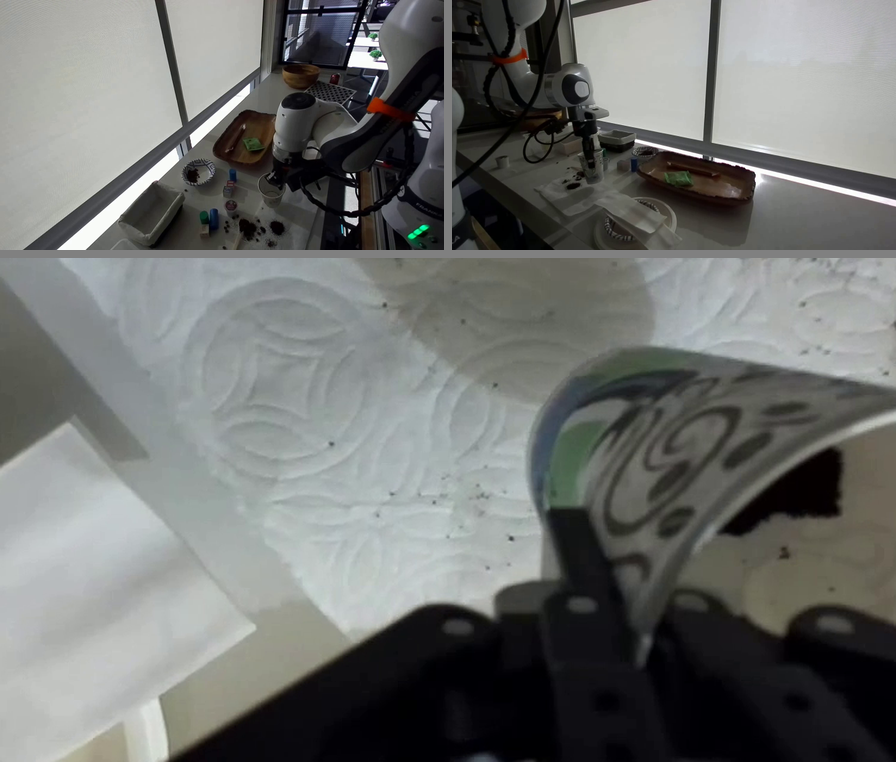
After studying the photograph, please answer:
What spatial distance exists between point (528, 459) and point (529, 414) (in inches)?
1.02

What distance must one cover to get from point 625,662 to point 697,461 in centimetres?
4.5

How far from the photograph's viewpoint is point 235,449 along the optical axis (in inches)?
10.21

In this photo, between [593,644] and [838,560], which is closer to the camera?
[593,644]

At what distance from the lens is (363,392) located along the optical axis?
0.253 metres

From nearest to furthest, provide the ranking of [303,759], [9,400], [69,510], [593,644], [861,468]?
1. [303,759]
2. [593,644]
3. [861,468]
4. [69,510]
5. [9,400]

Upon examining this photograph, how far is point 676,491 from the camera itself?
0.137m

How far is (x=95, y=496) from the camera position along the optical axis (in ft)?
0.779

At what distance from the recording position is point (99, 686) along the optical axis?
0.261 metres

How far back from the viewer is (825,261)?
0.237m

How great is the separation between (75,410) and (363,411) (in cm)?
8.7

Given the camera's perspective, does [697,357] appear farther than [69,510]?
No

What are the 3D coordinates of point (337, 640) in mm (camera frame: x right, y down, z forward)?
(-37, 44, 293)

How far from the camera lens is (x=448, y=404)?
0.837ft

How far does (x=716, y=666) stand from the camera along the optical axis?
0.109 meters

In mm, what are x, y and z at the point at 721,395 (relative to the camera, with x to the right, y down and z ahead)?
(48, -20, 156)

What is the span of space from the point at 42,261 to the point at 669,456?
18.6 centimetres

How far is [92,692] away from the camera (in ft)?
0.860

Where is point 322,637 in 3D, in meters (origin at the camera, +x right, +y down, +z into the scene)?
(-0.042, 0.043, 0.292)

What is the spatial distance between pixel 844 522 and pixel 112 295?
0.196 metres

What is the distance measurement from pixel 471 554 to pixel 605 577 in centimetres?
13.7

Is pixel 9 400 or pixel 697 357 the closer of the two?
pixel 697 357

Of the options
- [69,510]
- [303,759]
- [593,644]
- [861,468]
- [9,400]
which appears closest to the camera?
[303,759]
